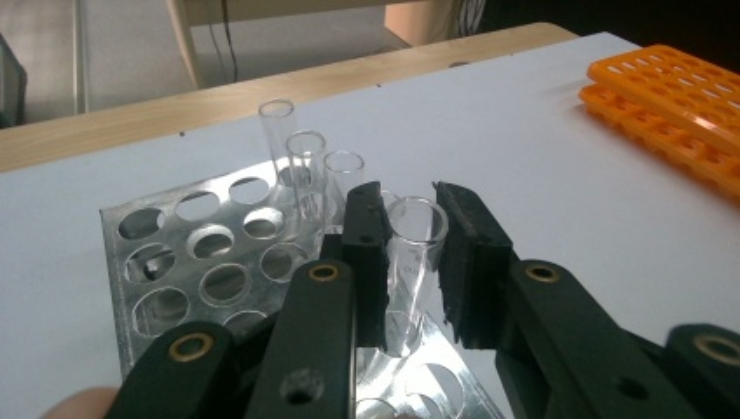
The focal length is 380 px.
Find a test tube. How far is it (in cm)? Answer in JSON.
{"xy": [276, 109], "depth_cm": 16.1}
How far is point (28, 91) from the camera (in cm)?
156.0
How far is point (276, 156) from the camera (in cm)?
17.3
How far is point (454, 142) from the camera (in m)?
0.341
